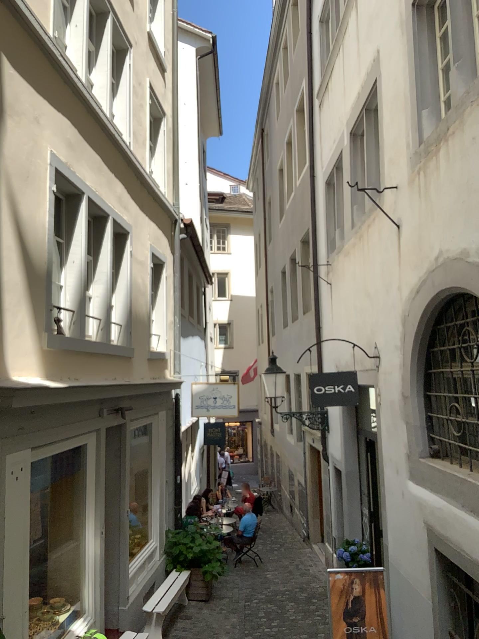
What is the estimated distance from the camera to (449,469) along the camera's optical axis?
4.45 metres

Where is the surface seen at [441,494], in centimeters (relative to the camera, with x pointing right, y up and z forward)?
(170, -149, 453)

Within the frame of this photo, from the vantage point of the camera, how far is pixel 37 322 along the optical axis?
14.7ft

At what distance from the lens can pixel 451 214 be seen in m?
4.11

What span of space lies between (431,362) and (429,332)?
27cm

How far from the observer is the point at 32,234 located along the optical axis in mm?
4434

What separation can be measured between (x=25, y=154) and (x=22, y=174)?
20 centimetres

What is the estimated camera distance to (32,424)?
4336 millimetres

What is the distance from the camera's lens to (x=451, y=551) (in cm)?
448

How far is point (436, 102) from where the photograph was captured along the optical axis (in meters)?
4.38

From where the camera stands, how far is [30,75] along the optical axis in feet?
15.8

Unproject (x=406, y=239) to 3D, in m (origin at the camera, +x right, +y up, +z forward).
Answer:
(1.53, 0.72, 4.95)

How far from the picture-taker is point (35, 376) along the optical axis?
172 inches

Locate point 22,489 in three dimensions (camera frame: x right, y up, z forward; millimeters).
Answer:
(-1655, -1301, 4070)
